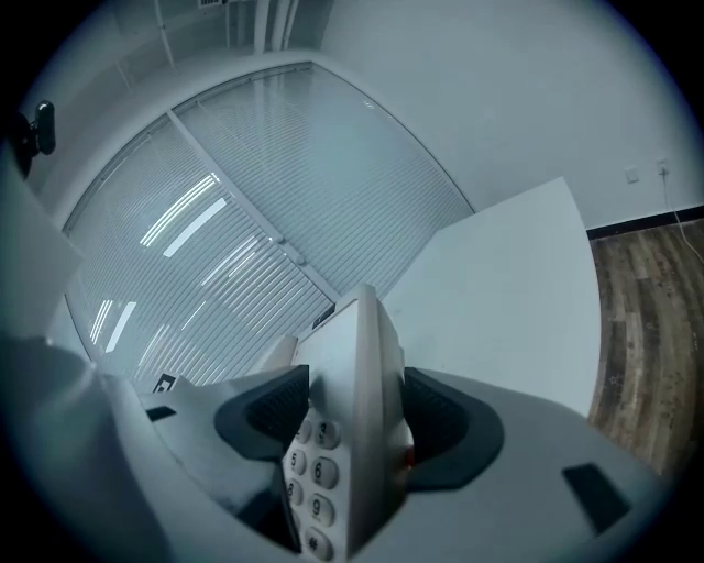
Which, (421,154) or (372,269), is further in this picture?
(421,154)

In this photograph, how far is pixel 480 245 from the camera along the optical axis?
40.7 cm

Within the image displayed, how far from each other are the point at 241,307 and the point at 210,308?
0.12 m

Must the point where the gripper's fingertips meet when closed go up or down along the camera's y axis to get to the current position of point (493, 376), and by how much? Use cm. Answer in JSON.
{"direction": "down", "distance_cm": 6.9}

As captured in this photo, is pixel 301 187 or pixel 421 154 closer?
pixel 301 187

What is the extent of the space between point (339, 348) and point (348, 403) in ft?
0.12

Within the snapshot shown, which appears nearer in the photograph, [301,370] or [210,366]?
[301,370]

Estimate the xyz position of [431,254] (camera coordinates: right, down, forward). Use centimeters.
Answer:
(31.8, -11.2, 63.8)

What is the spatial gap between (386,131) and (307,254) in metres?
0.93

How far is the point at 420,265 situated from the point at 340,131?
0.81 metres

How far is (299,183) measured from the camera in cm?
61.0

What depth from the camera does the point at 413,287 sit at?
1.779ft

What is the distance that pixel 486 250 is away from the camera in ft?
1.21

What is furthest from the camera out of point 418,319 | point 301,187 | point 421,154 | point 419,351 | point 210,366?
point 421,154

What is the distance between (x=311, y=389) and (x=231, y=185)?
74.3 centimetres

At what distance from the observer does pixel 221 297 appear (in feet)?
1.58

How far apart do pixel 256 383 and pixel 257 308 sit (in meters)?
0.53

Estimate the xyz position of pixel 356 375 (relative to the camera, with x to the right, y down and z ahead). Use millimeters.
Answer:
(2, 53, 87)

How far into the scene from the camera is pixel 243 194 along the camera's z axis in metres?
0.53

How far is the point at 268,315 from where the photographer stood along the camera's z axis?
0.53 metres

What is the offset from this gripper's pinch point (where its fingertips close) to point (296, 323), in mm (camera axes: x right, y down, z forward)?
(-194, 94, 449)

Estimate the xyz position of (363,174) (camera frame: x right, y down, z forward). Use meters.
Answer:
(0.046, -0.514, 0.711)

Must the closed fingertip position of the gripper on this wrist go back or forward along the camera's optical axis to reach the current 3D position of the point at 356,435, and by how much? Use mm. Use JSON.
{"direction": "back", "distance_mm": 45}

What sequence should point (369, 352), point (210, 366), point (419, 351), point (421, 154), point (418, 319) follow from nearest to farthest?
point (369, 352), point (419, 351), point (418, 319), point (210, 366), point (421, 154)

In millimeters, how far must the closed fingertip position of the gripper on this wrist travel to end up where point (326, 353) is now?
16

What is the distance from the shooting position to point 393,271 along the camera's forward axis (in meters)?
0.71

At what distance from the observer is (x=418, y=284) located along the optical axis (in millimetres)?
530
